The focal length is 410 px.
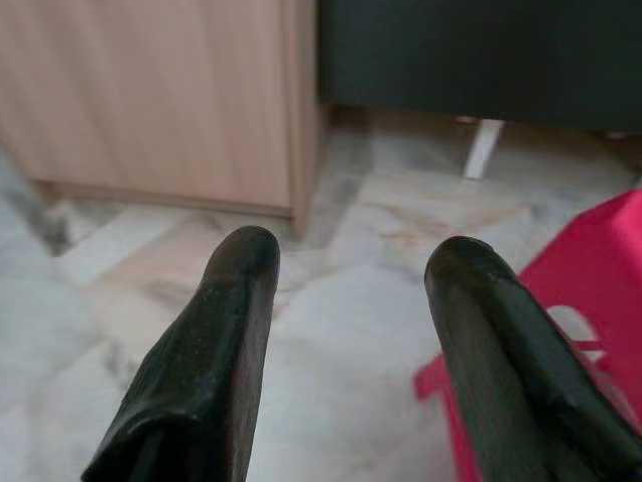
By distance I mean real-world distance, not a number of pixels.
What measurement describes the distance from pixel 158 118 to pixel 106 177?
217 mm

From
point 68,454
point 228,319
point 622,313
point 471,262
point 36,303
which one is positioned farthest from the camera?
point 36,303

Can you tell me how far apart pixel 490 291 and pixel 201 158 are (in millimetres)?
724

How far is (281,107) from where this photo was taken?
2.068 ft

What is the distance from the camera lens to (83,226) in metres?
0.881

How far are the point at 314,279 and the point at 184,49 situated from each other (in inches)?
17.86

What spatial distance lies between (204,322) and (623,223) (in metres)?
0.335

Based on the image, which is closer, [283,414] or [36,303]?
[283,414]

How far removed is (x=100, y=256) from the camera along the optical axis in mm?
832

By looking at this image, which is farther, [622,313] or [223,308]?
[622,313]

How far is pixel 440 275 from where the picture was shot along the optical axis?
0.096 meters

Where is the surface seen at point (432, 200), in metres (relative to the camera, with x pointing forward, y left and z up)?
(0.947, -0.261, 0.095)

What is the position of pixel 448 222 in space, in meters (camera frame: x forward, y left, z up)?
(0.902, -0.285, 0.041)

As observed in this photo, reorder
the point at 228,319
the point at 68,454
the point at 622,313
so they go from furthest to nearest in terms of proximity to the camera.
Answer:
the point at 68,454 → the point at 622,313 → the point at 228,319

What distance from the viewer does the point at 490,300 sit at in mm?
73

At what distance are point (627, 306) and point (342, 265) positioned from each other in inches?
22.85

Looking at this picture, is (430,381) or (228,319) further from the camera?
(430,381)

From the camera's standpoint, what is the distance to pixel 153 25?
0.561 meters

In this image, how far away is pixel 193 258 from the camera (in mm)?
827

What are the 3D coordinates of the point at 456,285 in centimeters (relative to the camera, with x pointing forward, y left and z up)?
(8.6, -2.9, -1.0)

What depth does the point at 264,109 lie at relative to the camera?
636 millimetres

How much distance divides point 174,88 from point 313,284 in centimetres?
42.0

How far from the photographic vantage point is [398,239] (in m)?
0.870
